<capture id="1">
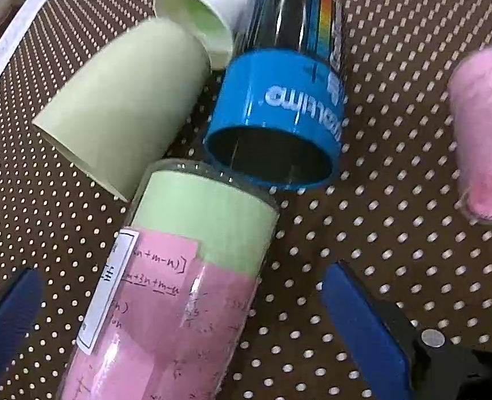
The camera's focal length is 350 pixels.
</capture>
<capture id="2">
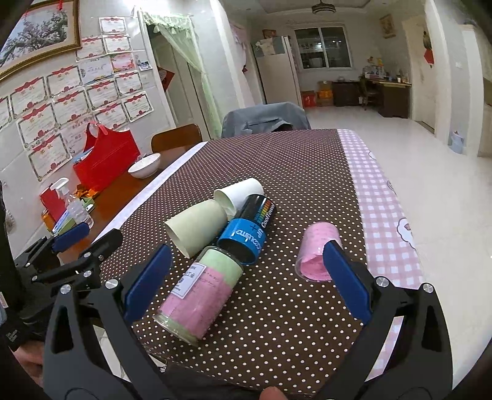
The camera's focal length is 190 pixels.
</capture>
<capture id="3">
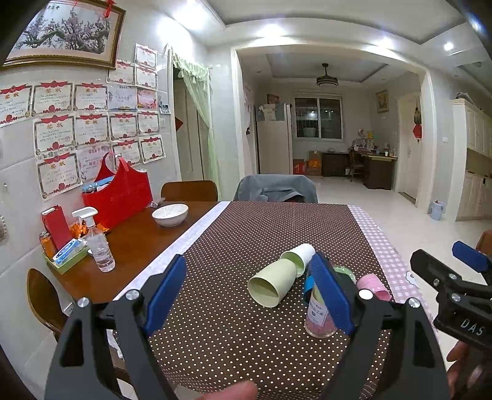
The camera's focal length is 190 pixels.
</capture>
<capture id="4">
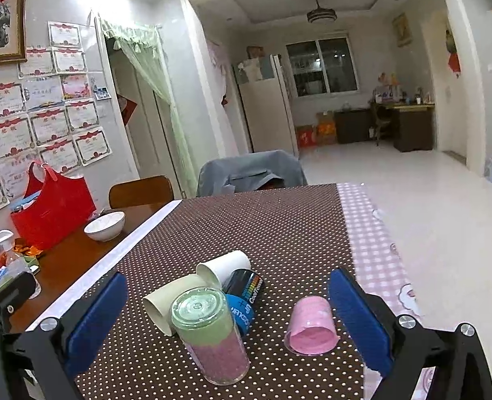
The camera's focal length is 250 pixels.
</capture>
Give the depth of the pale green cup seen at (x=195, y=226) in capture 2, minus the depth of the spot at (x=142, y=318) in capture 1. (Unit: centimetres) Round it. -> 18
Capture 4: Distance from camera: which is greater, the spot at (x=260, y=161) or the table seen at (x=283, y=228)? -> spot at (x=260, y=161)
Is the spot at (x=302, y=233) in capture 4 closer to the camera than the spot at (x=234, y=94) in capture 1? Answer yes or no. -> no
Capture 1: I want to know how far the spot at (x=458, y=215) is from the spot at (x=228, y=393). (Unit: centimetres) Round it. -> 15
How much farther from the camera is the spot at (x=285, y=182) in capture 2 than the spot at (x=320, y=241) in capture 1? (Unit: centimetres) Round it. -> 28
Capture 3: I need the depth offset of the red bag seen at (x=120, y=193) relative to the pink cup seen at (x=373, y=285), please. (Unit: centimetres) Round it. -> 52
